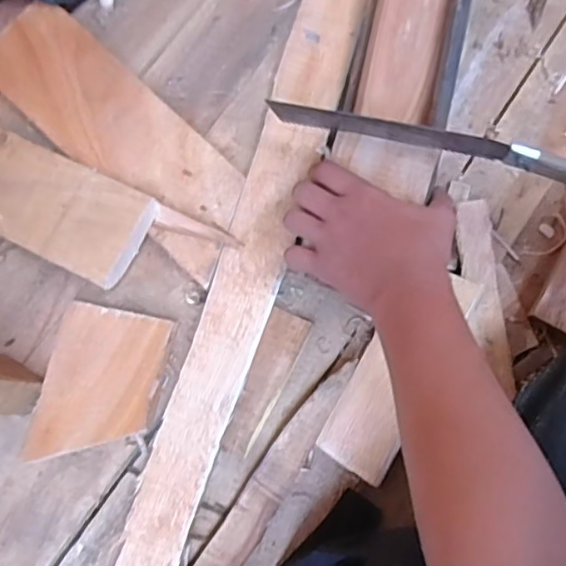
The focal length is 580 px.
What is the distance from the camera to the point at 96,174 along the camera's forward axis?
0.507 m

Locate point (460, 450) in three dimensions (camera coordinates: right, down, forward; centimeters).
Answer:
(8.5, 8.1, 26.6)

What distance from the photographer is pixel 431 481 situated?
257 millimetres

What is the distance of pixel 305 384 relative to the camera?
0.482 metres

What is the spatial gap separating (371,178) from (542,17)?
0.864 feet

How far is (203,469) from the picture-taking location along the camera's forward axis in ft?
1.450

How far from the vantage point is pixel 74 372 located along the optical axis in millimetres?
478

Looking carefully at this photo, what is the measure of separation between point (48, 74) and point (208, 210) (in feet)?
0.651

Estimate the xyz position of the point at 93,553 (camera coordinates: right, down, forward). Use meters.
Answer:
(-0.151, 0.218, 0.458)

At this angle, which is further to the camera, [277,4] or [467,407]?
[277,4]

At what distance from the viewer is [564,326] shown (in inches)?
17.77

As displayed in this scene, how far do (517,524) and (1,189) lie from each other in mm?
482

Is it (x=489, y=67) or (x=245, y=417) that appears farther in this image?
(x=489, y=67)

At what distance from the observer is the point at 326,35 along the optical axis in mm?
551

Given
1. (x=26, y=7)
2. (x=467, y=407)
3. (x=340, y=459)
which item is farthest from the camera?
(x=26, y=7)

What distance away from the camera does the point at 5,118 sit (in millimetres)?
563

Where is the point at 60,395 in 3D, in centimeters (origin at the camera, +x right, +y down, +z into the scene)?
(-17.9, 9.2, 47.4)

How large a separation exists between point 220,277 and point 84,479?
199mm

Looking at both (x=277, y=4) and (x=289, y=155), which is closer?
(x=289, y=155)

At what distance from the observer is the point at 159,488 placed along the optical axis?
443mm

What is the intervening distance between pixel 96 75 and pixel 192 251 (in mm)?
190

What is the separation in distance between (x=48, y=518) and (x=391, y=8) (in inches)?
19.85

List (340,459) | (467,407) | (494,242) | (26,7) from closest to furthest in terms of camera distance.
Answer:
(467,407)
(340,459)
(494,242)
(26,7)
